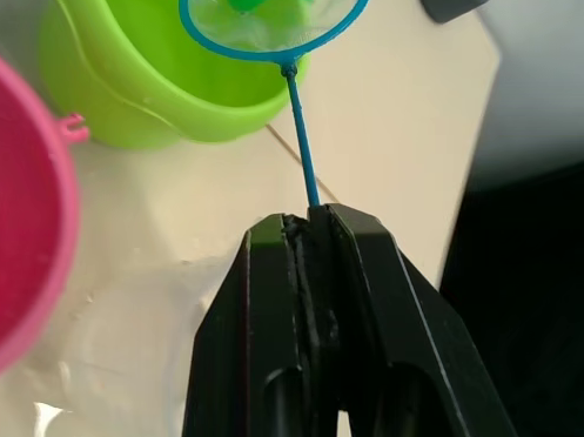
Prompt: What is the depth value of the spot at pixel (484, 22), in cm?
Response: Around 60.4 cm

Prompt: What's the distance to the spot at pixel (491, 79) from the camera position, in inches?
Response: Around 24.6 in

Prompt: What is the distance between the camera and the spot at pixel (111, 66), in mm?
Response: Around 161 mm

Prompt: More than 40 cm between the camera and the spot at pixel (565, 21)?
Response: Yes

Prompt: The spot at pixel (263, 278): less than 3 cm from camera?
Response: No

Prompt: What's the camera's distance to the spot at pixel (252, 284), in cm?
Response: Around 6.5 cm

